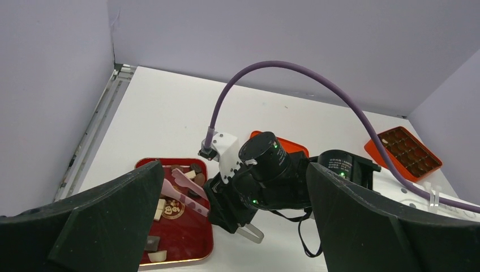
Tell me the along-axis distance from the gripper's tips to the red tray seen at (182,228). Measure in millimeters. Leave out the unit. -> 98
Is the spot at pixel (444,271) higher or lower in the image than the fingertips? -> lower
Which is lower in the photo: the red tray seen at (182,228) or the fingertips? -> the red tray seen at (182,228)
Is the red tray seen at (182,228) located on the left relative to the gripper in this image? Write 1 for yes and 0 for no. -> 1
